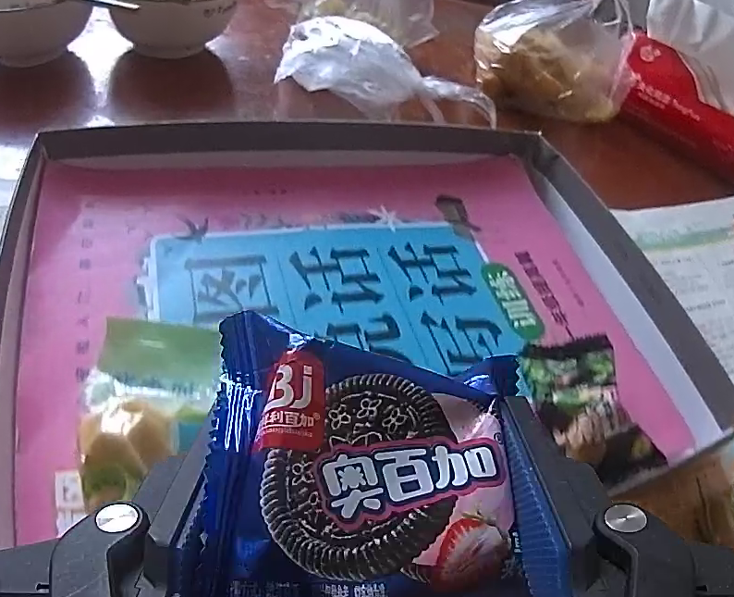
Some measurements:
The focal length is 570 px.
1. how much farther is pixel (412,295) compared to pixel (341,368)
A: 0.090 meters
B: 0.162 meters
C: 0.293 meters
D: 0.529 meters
B
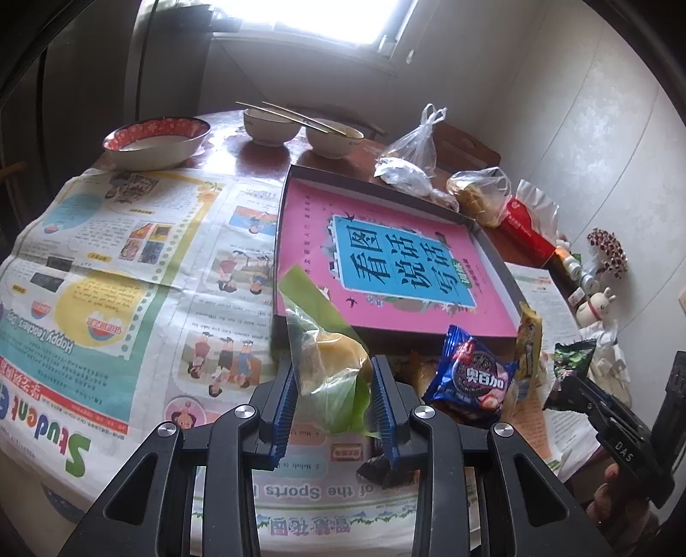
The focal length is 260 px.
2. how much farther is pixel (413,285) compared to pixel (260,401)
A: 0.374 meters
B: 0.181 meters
B
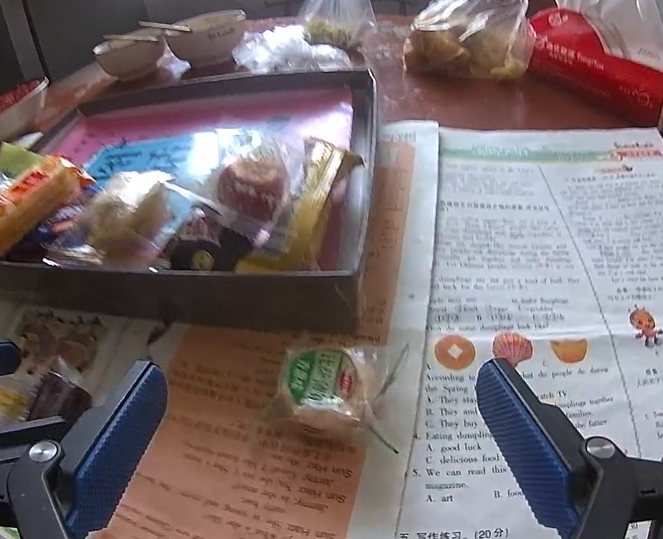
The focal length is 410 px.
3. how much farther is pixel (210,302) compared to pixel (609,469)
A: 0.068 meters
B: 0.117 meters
B
